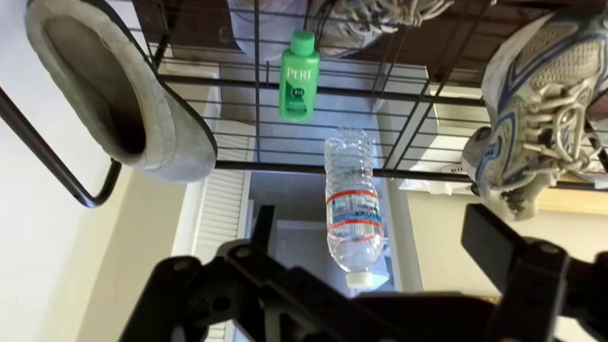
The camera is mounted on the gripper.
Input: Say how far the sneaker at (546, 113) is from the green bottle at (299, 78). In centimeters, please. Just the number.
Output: 24.5
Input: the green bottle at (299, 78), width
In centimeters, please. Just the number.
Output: 4.0
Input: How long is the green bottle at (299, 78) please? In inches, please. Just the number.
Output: 3.9
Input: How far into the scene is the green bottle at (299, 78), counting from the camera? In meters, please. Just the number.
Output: 0.360
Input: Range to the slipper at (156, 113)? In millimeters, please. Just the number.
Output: 345
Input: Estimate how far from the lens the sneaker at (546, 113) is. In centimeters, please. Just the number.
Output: 33.8
